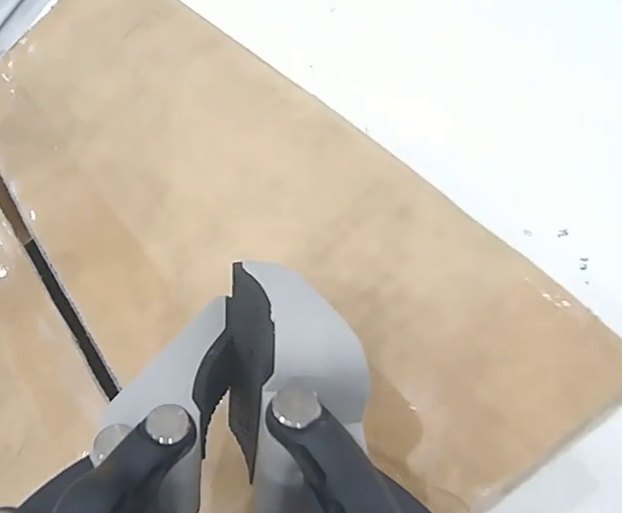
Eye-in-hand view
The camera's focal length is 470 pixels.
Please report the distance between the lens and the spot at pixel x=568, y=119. About 31.5 centimeters
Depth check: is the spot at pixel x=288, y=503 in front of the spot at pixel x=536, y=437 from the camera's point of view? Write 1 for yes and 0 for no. 1
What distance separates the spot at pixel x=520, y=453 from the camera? About 11.6 centimeters
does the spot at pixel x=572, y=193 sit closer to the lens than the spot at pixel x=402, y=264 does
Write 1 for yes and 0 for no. 0
